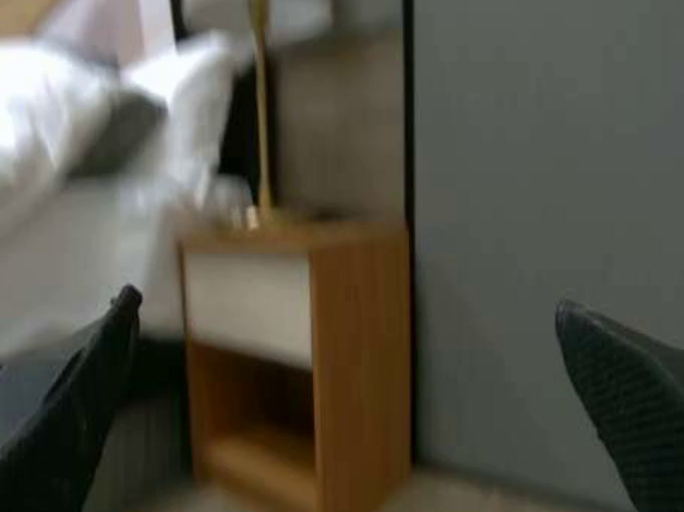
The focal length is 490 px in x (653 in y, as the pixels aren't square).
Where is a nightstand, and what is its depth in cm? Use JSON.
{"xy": [298, 309], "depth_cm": 83.8}
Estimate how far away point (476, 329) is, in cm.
102.1
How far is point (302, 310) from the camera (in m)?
0.830
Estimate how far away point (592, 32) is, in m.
0.831
